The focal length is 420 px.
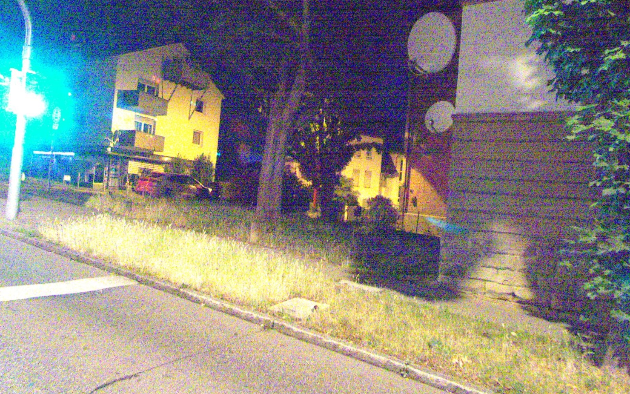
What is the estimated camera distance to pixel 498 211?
278 inches

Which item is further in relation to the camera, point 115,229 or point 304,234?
point 304,234

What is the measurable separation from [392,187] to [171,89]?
2383cm

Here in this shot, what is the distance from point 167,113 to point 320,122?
52.0 ft

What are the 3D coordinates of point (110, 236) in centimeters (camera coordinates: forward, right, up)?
(716, -355, -66)

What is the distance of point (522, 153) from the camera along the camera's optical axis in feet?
22.6

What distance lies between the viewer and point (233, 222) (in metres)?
11.6

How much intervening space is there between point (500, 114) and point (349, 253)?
14.0ft

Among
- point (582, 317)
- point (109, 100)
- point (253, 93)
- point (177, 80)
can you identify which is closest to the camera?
point (582, 317)

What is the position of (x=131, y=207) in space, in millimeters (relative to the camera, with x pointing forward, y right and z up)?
(12266, -5440, -289)

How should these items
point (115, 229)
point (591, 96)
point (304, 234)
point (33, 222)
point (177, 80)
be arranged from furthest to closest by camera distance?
point (177, 80), point (304, 234), point (33, 222), point (115, 229), point (591, 96)

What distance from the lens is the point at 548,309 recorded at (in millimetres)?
6655

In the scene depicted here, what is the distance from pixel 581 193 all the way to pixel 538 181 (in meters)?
0.59

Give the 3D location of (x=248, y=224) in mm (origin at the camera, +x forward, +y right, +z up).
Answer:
(11370, -1807, -723)

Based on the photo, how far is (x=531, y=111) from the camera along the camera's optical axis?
271 inches

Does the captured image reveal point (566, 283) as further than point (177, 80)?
No

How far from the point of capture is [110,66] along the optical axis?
29.0 m

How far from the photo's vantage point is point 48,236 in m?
7.25

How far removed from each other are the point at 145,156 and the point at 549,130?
3384 cm

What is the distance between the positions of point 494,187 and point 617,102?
9.80ft

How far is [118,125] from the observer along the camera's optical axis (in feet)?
95.1

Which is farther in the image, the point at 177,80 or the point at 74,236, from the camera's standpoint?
the point at 177,80

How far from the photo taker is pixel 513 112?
7.02 metres
